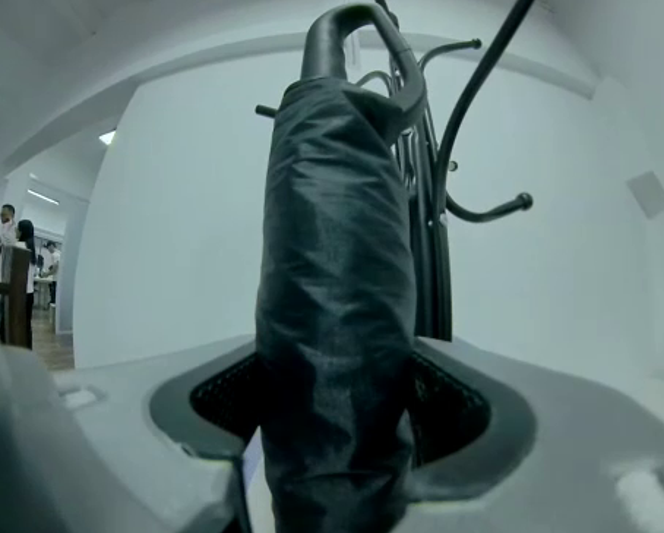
spatial distance the umbrella at pixel (335, 290) to the stand at pixel (435, 245): 5.3 inches
the spot at pixel (309, 88) depth estimate: 3.4 inches
the spot at pixel (179, 284) z distance from camera: 21.6 inches
Euclidean the spot at pixel (160, 170)–the spot at pixel (303, 142): 32.2 inches
the stand at pixel (435, 245) rearward offset from the umbrella at pixel (335, 290): 4.0 inches
closer to viewer the spot at pixel (160, 170) vs the spot at pixel (303, 142): the spot at pixel (303, 142)
